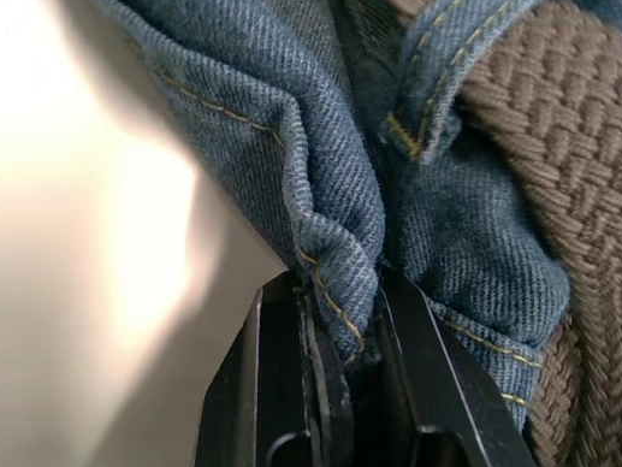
**Does point (419, 275) sit beyond the 18 cm mark from the camera? (Y/N)**
N

**Please report the distance between the lens and the brown weave located at (591, 188). Report lengths in cm. Reply in plain English.**
Its depth is about 7.8 cm.

**distance from camera to point (575, 40) (cm)? Reply in plain English.**
That's 7.7 cm.

**how far away is point (152, 1) from the camera in this shot
Report lengths in cm. Reply in plain English.**
The camera is 7.4 cm from point (152, 1).

**the depth at point (347, 243) (cm)? Reply in plain English.**
Point (347, 243) sits about 7.0 cm away.

